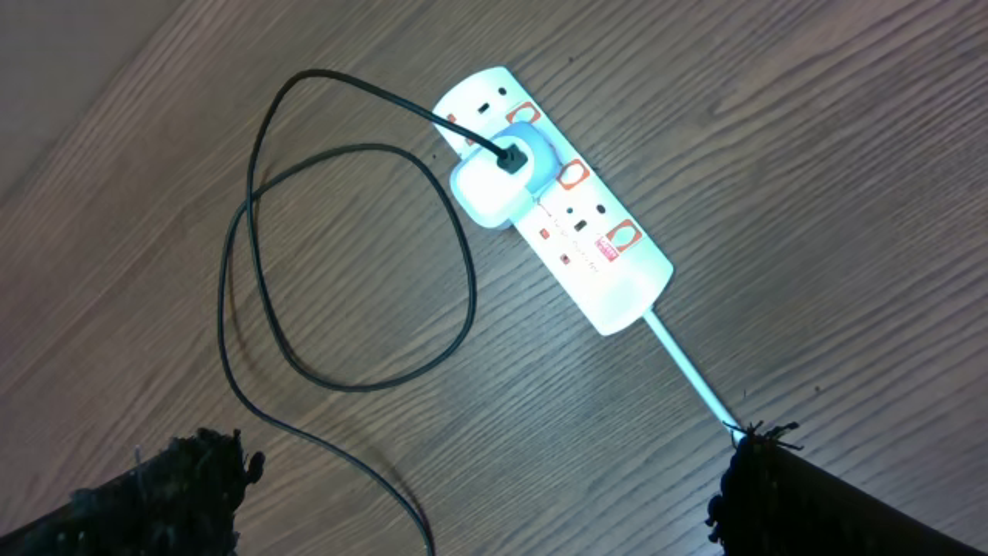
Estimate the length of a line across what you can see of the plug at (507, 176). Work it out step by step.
Physical span ≈ 6.7 cm
Edges: (465, 208), (550, 144)
Span in the image = √((550 - 465)² + (208 - 144)²) = 106 px
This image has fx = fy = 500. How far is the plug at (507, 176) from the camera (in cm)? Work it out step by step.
Depth = focal length × physical span / span in the image = 500 × 6.7 / 106 = 31.6 cm
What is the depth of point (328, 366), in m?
0.415
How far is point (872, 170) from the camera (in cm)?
31.3
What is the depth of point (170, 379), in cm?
45.8
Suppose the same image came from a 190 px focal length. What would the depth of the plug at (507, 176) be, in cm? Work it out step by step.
Depth = focal length × physical span / span in the image = 190 × 6.7 / 106 = 12.0 cm
